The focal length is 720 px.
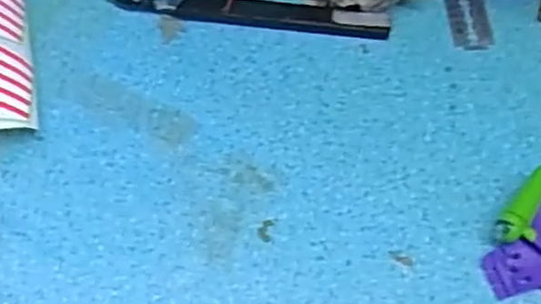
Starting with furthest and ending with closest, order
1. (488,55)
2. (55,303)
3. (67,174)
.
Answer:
(488,55) > (67,174) > (55,303)

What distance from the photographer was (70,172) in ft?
1.212

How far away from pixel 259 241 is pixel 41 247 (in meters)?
0.109

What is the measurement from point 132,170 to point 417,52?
17.3 centimetres

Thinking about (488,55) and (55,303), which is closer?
(55,303)

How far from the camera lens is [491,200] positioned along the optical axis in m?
0.367

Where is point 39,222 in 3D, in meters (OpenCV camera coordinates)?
(-0.118, 0.036, 0.355)

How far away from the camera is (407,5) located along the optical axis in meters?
0.427

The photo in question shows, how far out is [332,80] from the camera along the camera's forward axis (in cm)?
40.3

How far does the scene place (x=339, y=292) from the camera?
1.125 feet

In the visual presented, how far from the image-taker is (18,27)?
1.298 feet

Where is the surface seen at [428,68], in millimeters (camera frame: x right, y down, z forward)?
(86, -46, 408)

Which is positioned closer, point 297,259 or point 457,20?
point 297,259

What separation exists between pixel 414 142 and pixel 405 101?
0.084ft

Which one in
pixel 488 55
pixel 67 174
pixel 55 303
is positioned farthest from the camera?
pixel 488 55

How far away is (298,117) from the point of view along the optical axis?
0.390m

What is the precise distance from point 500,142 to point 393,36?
0.085 m

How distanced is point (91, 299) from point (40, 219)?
0.052m

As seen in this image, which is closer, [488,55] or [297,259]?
[297,259]

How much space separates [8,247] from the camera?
347 mm

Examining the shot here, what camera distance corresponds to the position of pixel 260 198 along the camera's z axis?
1.201 feet

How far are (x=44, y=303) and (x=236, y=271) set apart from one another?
0.094 m

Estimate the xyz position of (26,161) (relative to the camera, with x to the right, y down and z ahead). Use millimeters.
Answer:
(-131, 5, 372)
